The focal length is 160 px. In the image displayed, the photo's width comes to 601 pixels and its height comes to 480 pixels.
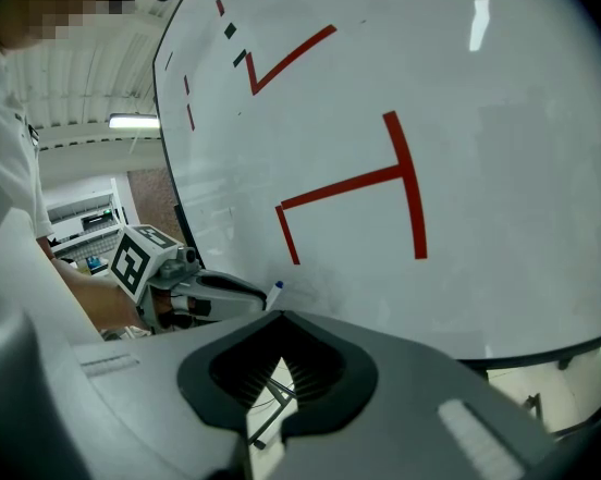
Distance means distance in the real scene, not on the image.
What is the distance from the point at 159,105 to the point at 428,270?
718 mm

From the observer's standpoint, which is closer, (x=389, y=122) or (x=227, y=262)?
(x=389, y=122)

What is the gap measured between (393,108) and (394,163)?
0.044 m

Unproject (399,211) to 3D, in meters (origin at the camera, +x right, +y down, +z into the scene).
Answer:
(0.083, -0.023, 0.128)

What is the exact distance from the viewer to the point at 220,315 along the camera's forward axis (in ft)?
0.542

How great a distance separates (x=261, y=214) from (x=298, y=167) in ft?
0.292

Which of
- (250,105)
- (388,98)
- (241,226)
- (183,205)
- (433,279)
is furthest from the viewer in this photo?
(183,205)

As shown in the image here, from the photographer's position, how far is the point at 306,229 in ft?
0.616

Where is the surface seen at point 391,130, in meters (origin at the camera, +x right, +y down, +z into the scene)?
(0.073, -0.084, 0.105)

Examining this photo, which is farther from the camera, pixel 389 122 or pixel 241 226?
pixel 241 226

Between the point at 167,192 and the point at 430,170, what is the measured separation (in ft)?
17.272

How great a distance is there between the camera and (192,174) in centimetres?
29.8

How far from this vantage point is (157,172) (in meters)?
3.470

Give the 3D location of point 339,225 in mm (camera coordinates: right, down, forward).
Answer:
(39, -14, 164)

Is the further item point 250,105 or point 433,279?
point 250,105

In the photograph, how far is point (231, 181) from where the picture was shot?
0.754 ft

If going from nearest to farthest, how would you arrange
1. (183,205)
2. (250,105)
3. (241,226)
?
(250,105)
(241,226)
(183,205)

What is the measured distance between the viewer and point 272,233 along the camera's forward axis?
0.222 m

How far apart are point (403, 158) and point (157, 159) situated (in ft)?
15.775

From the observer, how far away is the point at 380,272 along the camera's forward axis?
158 mm

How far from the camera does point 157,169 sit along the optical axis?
3.401m

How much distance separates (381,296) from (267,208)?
0.564 feet

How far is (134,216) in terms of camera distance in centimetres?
373.7
